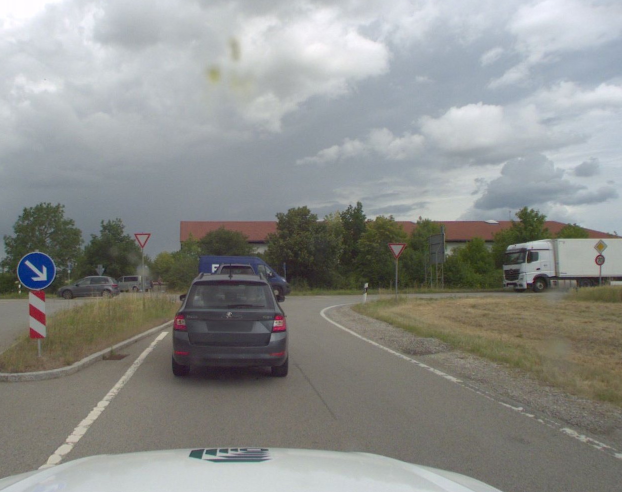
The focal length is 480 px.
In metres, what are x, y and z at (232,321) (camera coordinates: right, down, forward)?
(-1.04, 0.95, 6.11)

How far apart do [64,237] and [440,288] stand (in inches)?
1367

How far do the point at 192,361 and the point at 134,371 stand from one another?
51.9 inches

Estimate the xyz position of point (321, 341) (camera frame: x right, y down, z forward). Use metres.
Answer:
(0.14, 2.03, 10.56)

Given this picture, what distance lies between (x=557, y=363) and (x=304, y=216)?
40.2 meters

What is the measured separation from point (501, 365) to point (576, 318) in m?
10.4

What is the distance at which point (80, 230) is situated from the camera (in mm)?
43863

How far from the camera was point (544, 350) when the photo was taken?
10322 millimetres

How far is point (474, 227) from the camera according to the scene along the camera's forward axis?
259 feet

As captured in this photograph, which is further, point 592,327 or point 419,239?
point 419,239

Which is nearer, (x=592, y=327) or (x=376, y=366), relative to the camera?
(x=376, y=366)

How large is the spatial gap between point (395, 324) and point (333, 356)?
18.9 ft

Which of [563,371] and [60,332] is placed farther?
[60,332]

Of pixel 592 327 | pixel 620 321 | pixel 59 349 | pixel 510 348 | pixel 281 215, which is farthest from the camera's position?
pixel 281 215

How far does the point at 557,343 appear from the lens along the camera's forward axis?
37.1 ft

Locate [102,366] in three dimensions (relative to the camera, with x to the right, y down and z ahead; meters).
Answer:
(-3.29, 1.86, 7.10)

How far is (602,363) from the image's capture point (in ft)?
30.3

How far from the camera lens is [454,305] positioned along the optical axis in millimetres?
22205

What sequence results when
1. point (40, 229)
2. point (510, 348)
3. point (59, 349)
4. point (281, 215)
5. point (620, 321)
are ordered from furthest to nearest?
point (281, 215), point (40, 229), point (620, 321), point (510, 348), point (59, 349)

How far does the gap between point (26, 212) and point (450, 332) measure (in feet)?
134

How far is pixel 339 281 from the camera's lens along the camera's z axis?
51.0 meters

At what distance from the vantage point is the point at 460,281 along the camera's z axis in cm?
5003

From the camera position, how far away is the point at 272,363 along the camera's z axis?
6.17 meters
